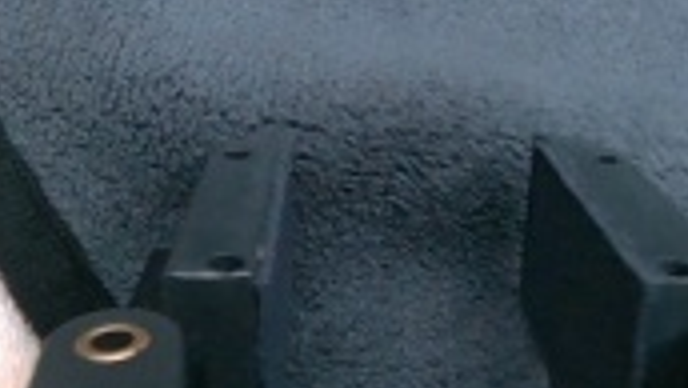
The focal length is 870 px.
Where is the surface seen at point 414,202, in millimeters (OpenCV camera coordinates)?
(8, 1, 107)

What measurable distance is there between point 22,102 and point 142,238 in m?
0.02

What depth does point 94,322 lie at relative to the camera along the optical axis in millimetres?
72

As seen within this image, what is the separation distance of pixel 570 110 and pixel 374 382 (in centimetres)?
5.0

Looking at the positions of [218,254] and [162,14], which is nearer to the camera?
[218,254]

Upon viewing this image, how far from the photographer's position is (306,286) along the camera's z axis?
0.10 metres

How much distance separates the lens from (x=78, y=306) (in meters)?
0.09

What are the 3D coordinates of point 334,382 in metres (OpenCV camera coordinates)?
(-0.001, 0.020, 0.096)

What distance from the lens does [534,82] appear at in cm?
12.4

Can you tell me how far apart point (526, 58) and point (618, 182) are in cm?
4.1

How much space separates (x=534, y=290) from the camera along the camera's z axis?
9.9 centimetres

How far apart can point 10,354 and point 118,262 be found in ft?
0.08

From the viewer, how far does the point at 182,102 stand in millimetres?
104

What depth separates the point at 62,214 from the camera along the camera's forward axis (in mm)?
97

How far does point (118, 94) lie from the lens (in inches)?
4.04

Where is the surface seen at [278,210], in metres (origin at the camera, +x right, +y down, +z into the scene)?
(-0.007, 0.002, 0.087)

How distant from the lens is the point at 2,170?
9.6cm
